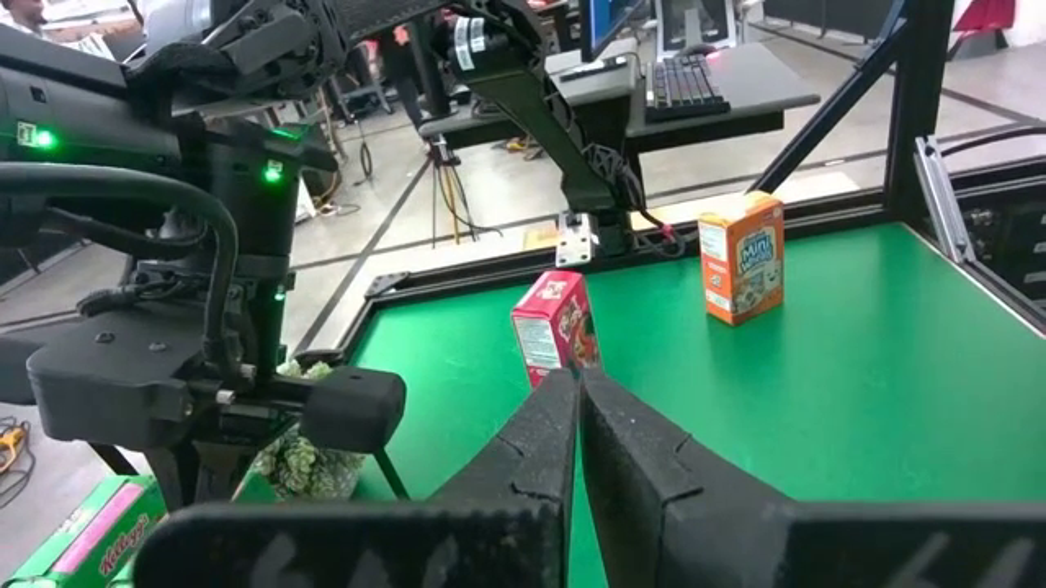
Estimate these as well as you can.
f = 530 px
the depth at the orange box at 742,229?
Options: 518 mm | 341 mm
518 mm
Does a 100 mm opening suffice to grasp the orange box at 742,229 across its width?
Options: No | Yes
Yes
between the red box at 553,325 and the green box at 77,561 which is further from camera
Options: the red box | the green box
the red box
